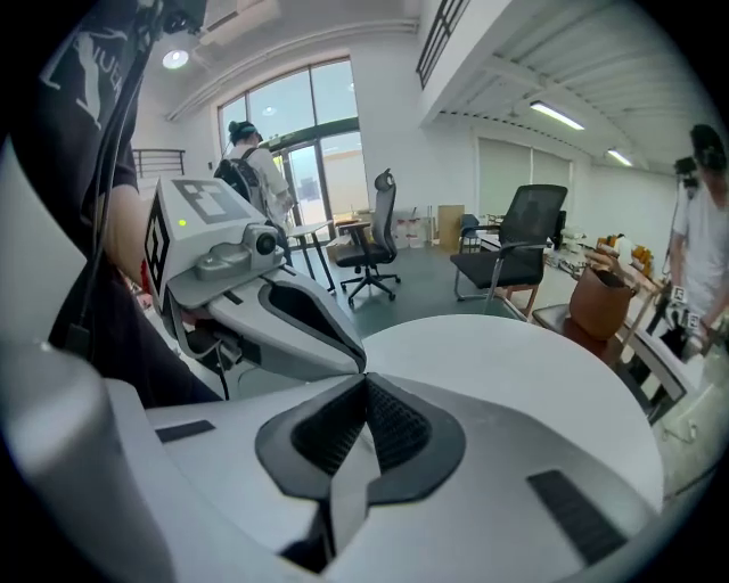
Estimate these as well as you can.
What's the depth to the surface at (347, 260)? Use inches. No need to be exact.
59 inches.

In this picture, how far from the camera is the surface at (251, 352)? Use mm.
91 millimetres.

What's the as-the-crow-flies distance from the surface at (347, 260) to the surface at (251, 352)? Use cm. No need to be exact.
143 centimetres.

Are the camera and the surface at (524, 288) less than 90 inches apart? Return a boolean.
True

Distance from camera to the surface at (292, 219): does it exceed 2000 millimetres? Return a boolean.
True

